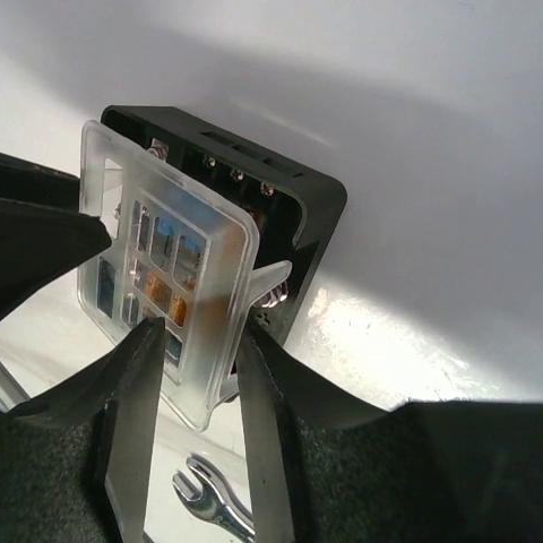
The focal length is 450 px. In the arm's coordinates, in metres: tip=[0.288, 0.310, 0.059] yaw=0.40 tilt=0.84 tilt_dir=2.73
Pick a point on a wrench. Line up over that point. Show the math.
Wrench: at (210, 509)
Going straight down, the gripper lands at: (191, 328)
Offset right in the picture: about -0.026 m (as if seen from straight overhead; perspective puts the point's pixel right of the landing spot)
Offset up in the picture: about -0.128 m
Picture right, in the arm's axes = (cos(yaw), sin(yaw)) = (cos(0.40), sin(0.40)) = (0.921, 0.389)
Picture up, in the arm's axes = (-sin(yaw), cos(yaw)) = (-0.389, 0.921)
Move = offset right * picture right + offset up * picture up = -0.026 * (0.921, 0.389) + (-0.128) * (-0.389, 0.921) = (0.026, -0.128) m
Target = tip + move = (0.288, 0.310) + (0.026, -0.128) = (0.314, 0.182) m
Distance to move = sqrt(0.026^2 + (-0.128)^2) = 0.131 m
Lined up before moving (within 0.02 m)? 0.131 >= 0.02, so no
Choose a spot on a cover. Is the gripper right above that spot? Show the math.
Cover: at (126, 181)
Going straight down, the gripper lands at: (191, 328)
Offset right in the picture: about -0.028 m
Offset up in the picture: about 0.047 m
Picture right, in the arm's axes = (cos(yaw), sin(yaw)) = (cos(0.40), sin(0.40)) = (0.921, 0.389)
Picture up, in the arm's axes = (-sin(yaw), cos(yaw)) = (-0.389, 0.921)
Move = offset right * picture right + offset up * picture up = -0.028 * (0.921, 0.389) + 0.047 * (-0.389, 0.921) = (-0.044, 0.032) m
Target = tip + move = (0.288, 0.310) + (-0.044, 0.032) = (0.244, 0.342) m
Distance to move = sqrt((-0.044)^2 + 0.032^2) = 0.054 m
Lined up (within 0.02 m)? 0.054 >= 0.02, so no
